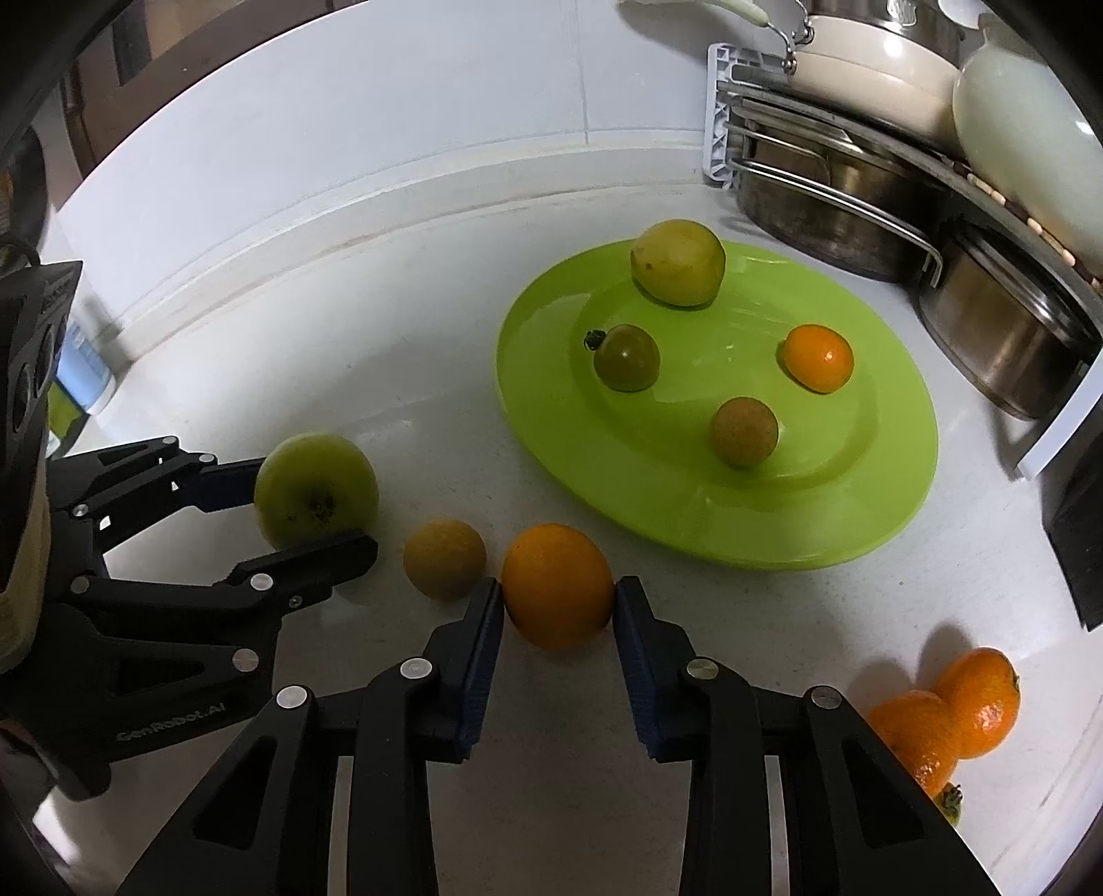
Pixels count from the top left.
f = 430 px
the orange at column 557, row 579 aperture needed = 3.0 centimetres
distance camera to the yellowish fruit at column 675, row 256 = 18.6 centimetres
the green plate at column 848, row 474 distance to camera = 14.4 centimetres
